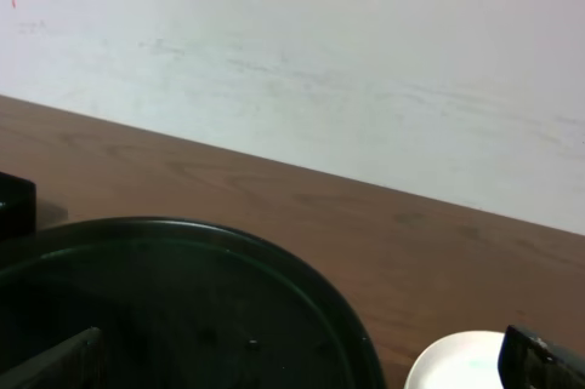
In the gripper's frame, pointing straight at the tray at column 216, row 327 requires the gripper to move down.
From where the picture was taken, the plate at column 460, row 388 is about 30.2 centimetres away.
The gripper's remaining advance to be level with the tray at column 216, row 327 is 18.8 centimetres.
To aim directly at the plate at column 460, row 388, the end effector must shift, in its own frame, down.
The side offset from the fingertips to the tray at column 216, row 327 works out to 6.9 centimetres to the left.
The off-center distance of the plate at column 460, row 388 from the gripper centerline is 12.5 centimetres to the right.
